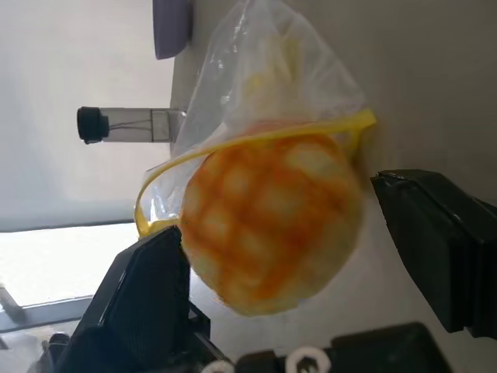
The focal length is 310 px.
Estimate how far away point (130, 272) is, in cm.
7.4
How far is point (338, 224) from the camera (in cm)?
9.3
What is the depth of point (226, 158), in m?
0.10
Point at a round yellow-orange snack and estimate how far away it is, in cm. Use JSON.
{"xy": [269, 217], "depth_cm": 8.8}
